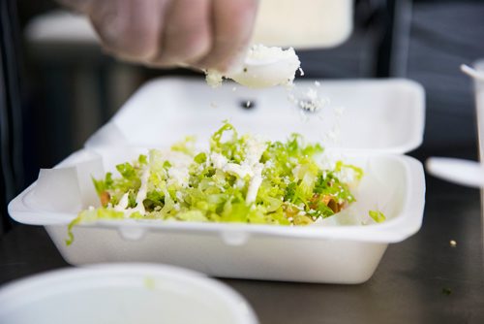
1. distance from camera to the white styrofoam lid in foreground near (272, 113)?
82.6 cm.
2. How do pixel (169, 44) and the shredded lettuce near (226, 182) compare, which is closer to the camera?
Pixel (169, 44).
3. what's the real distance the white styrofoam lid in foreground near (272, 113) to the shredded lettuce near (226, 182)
26.2 cm.
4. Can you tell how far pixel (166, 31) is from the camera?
45.4 cm.
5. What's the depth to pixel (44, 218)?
53.5 cm.
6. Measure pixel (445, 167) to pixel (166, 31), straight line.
12.6 cm.
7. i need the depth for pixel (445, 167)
46.1 cm.
